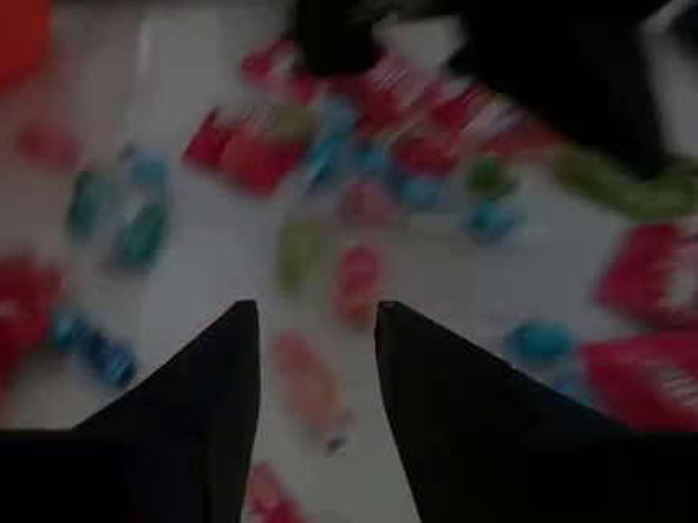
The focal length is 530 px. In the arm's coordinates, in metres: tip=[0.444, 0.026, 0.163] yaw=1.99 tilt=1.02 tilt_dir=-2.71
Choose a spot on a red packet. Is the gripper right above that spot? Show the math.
Red packet: at (667, 254)
Where the gripper would land: (302, 497)
Error right in the image ≈ 0.218 m
Error up in the image ≈ 0.128 m
Image right, in the arm's axes = (cos(yaw), sin(yaw)) = (cos(1.99), sin(1.99)) = (-0.407, 0.913)
Image up, in the arm's axes = (-sin(yaw), cos(yaw)) = (-0.913, -0.407)
Move = error right × image right + error up × image up = 0.218 × (-0.407, 0.913) + 0.128 × (-0.913, -0.407) = (-0.206, 0.147) m
Goal = tip + move = (0.444, 0.026) + (-0.206, 0.147) = (0.238, 0.173) m
Distance to move = √((-0.206)² + 0.147²) = 0.253 m
Lined up (within 0.02 m)? 0.253 ≥ 0.02, so no
